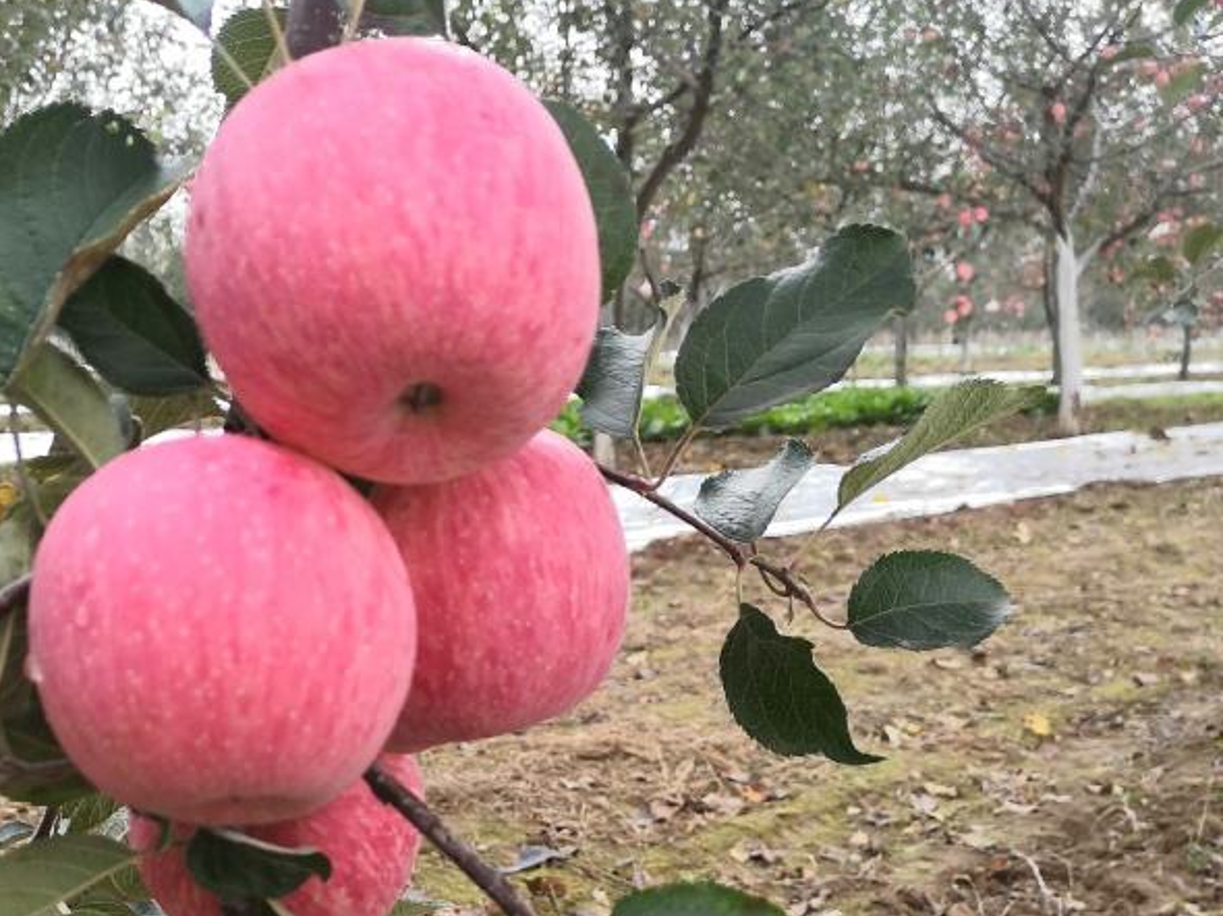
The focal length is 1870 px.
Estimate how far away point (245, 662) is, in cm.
36.1
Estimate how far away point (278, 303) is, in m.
0.366
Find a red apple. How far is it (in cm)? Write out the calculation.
Position in the image: (394, 262)
Opposite edges: (332, 48), (457, 473)
Apparent size = √((457 − 332)² + (473 − 48)²) = 443 px
True size ≈ 8.7 cm
Distance from the camera = focal length × true size ÷ apparent size = 1870 × 8.7 ÷ 443 = 36.7 cm
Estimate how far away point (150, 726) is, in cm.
36.2
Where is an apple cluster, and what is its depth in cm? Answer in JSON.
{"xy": [349, 485], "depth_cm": 39.2}
